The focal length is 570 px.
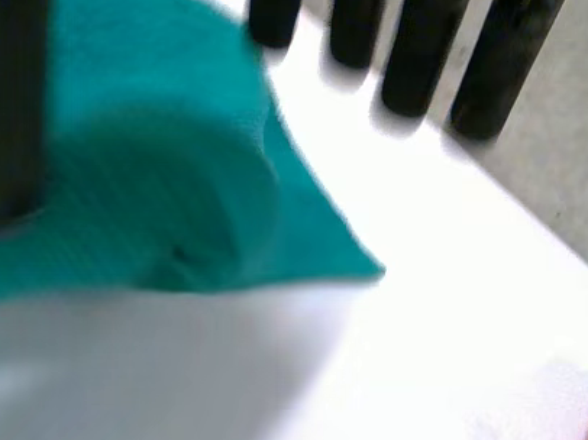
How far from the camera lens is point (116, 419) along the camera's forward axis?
0.18 meters

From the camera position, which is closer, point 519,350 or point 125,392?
point 125,392

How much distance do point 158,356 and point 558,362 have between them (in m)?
0.29

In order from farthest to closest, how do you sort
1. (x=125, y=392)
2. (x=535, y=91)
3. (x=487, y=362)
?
(x=535, y=91) → (x=487, y=362) → (x=125, y=392)

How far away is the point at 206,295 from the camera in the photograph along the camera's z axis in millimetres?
238

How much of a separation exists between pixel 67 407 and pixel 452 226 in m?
0.34

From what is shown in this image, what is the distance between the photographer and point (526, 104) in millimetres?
583

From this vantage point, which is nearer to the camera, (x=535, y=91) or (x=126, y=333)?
(x=126, y=333)

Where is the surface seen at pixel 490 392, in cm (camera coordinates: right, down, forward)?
(10.4, 9.1, 30.9)

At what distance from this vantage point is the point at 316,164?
1.247ft

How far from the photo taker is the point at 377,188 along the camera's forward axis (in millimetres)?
412

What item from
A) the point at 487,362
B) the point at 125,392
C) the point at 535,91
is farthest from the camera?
the point at 535,91

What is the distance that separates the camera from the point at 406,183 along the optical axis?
453mm

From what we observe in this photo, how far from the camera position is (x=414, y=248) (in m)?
0.38

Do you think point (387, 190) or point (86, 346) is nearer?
point (86, 346)

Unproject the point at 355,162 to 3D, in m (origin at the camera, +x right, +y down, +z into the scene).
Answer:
(0.045, -0.042, 0.421)

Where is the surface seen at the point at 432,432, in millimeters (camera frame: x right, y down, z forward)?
(61, 94, 260)

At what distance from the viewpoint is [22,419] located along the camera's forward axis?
0.544 feet

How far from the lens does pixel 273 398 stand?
22.1 centimetres

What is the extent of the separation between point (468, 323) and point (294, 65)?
0.27 m

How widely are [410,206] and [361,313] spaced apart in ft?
0.51

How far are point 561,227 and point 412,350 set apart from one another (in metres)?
0.38
